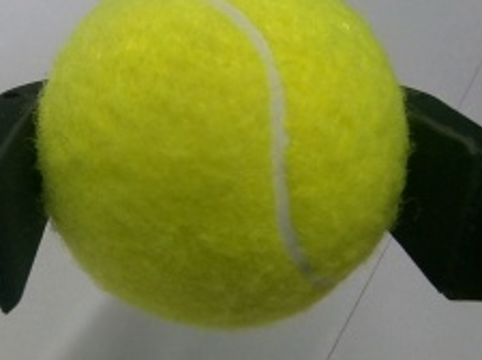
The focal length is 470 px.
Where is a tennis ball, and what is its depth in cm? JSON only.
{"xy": [221, 123], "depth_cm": 7.2}
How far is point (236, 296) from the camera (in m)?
0.081
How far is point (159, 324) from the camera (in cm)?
16.0
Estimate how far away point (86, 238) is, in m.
0.086
